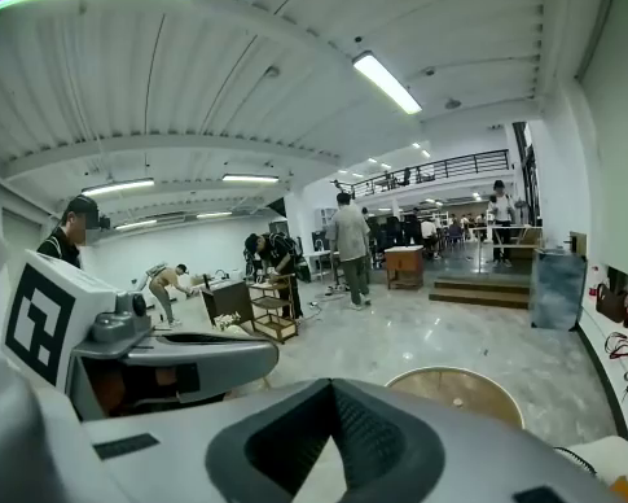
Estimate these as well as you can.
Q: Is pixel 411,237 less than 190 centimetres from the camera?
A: No.
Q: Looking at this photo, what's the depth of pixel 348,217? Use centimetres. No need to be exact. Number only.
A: 253
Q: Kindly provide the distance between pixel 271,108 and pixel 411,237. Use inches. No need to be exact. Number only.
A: 134
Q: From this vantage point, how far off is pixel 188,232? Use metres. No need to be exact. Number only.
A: 4.96
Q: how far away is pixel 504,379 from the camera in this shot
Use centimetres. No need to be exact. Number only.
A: 82
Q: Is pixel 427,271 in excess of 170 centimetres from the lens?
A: Yes.
